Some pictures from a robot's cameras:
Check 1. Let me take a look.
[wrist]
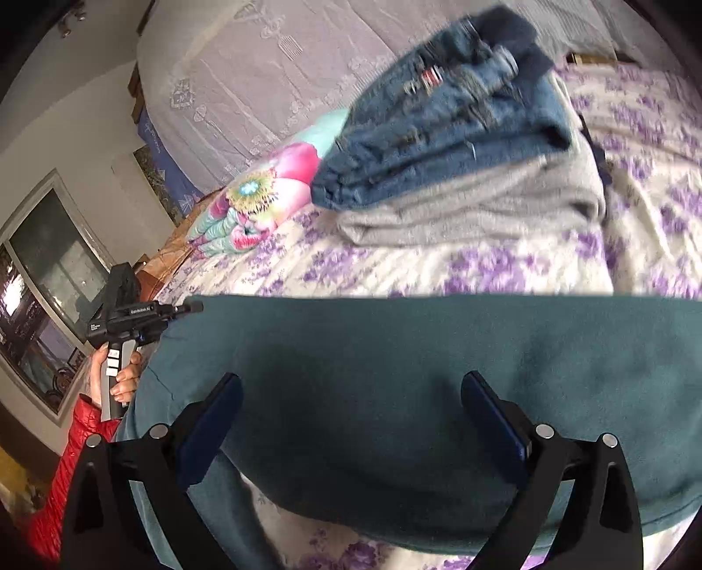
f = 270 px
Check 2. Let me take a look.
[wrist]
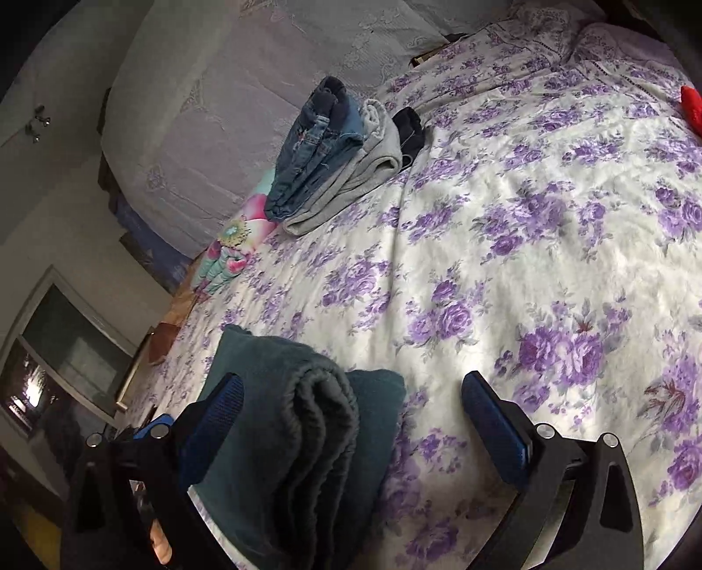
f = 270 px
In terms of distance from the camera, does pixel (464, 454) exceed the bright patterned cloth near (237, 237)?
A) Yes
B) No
B) No
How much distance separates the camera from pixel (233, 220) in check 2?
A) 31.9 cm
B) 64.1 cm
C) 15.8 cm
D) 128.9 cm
B) 64.1 cm
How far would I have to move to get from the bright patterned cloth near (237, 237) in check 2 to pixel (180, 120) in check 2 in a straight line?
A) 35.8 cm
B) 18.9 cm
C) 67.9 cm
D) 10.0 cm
C) 67.9 cm
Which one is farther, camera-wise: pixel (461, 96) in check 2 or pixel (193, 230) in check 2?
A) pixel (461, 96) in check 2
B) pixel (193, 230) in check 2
B) pixel (193, 230) in check 2
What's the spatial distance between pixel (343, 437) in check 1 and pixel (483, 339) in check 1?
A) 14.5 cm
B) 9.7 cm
B) 9.7 cm
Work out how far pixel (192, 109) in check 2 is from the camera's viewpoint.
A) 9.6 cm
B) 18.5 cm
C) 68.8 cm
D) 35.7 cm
C) 68.8 cm
